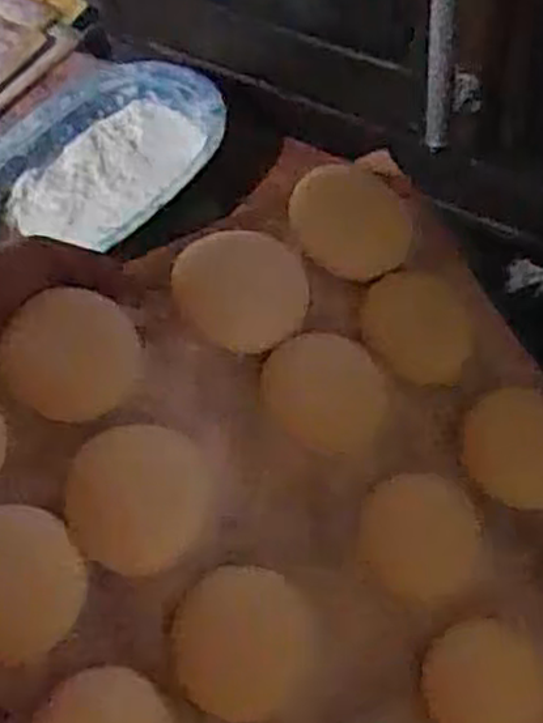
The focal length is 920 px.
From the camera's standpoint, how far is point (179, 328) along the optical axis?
609mm

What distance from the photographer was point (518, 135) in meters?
0.945

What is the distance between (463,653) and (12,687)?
10.41 inches

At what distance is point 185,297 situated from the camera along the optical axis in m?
0.608

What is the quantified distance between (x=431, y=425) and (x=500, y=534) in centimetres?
8.4

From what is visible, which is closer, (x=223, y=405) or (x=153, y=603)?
(x=153, y=603)

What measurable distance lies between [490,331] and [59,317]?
0.289 metres

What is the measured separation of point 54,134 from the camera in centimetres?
114.2

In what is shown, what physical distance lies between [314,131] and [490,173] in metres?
0.227

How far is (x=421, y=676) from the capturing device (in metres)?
0.561

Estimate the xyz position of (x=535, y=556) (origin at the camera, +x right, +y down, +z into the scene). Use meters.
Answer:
(0.174, 0.128, 0.596)

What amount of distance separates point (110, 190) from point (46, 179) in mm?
79

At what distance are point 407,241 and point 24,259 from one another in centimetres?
25.9

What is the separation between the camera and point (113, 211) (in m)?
1.139

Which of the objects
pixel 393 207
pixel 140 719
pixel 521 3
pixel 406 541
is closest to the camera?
pixel 140 719

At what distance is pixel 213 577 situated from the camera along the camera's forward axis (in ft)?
1.795

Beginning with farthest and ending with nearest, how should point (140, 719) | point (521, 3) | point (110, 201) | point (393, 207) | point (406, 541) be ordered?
1. point (110, 201)
2. point (521, 3)
3. point (393, 207)
4. point (406, 541)
5. point (140, 719)

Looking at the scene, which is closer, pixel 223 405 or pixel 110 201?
pixel 223 405

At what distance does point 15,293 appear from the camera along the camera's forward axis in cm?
59.5

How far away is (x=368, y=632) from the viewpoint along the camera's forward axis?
56.1 cm

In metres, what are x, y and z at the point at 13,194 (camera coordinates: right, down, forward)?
(-0.315, -0.208, 1.149)

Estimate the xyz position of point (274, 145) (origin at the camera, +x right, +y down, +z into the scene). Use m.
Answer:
(0.004, -0.270, 1.134)

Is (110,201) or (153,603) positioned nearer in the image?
(153,603)
